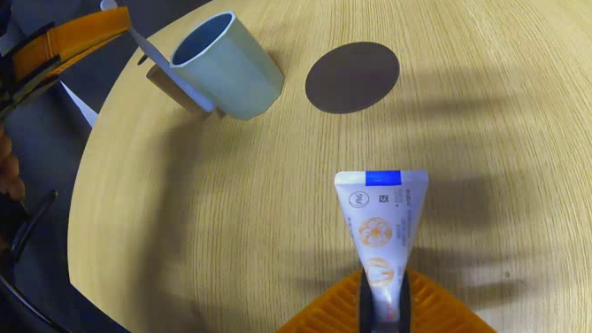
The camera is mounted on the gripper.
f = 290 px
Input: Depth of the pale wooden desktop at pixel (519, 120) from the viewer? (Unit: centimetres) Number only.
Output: 15.5
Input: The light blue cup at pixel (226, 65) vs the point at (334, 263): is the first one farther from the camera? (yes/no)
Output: yes
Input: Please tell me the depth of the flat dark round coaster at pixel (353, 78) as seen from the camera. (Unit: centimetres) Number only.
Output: 23.6
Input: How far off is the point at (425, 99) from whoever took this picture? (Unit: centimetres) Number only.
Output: 19.7
